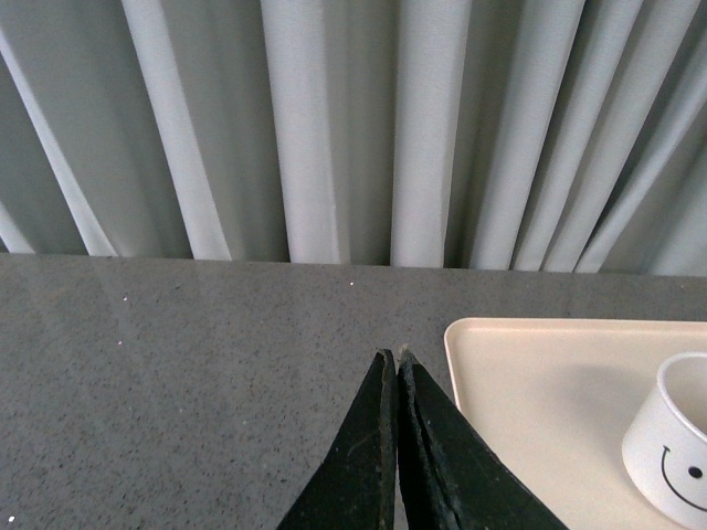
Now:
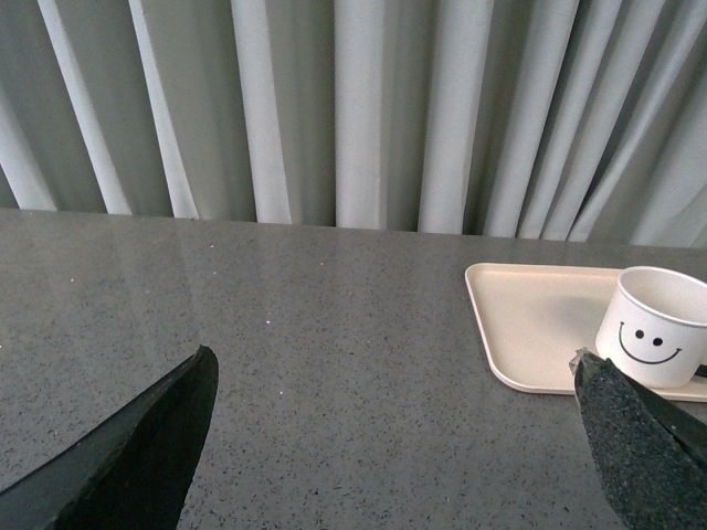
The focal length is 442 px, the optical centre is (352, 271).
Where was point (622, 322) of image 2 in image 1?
[666, 448]
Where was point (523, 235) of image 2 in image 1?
[519, 266]
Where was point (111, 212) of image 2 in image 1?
[11, 250]
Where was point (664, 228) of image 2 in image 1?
[696, 254]
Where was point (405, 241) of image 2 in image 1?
[372, 281]
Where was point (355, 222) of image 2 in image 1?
[310, 255]
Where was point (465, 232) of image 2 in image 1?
[448, 263]
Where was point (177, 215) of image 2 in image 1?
[91, 253]
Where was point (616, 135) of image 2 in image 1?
[640, 143]
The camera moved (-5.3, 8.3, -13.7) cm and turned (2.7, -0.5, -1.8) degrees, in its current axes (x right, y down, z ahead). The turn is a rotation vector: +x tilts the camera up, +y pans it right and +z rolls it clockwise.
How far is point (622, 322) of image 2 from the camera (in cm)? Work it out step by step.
Match in image 1: (666, 448)
Lens distortion: small
With the camera's turn undone = (666, 448) rotated by (-2.7, 0.5, 1.8) degrees = (672, 484)
Shift in y = 484 - 322 = 162 px
Pixels from centre = 484 - 271 = 213 px
Depth = (focal length * move down - pixels from centre * move ahead) / shift = (442 * 8.3 - 213 * (-13.7)) / 162 = (3668.6 - (-2918.1)) / 162 = 6586.7 / 162 = 40.7 cm
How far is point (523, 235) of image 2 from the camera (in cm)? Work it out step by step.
Match in image 1: (519, 266)
Lens distortion: small
With the camera's turn undone = (519, 266) rotated by (-2.7, 0.5, 1.8) degrees = (523, 292)
Shift in y = 292 - 235 = 57 px
Pixels from centre = 292 - 271 = 21 px
Depth = (focal length * move down - pixels from centre * move ahead) / shift = (442 * 8.3 - 21 * (-13.7)) / 57 = (3668.6 - (-287.7)) / 57 = 3956.3 / 57 = 69.4 cm
